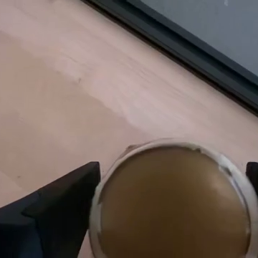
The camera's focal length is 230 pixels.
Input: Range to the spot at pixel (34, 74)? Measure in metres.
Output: 0.202
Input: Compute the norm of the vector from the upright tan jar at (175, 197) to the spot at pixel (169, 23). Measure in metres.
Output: 0.148
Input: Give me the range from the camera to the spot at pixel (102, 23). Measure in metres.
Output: 0.200
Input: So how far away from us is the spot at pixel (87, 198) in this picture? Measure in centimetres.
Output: 8.9
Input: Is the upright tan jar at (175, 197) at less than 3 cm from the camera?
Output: no
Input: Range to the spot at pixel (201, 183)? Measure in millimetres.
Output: 69
